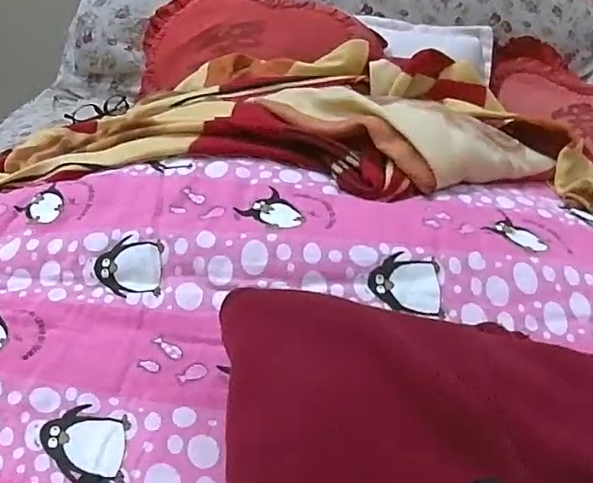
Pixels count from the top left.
The point at (340, 344) is how far from the camera?
=> 23.4 centimetres
The point at (344, 333) is how far from the camera?
=> 23.9 centimetres
The point at (410, 406) is how far from the camera?
=> 20.9 centimetres
The point at (395, 427) is how far from the camera?
=> 20.0 centimetres
The point at (474, 155) is how far from the camera?
=> 44.9 centimetres
The point at (538, 179) is how far from the camera?
=> 50.1 centimetres
Estimate the distance from the camera to the point at (42, 444).
=> 24.3 centimetres
How far apart, point to point, are the point at (410, 406) and the point at (538, 179)?
=> 38.1 centimetres
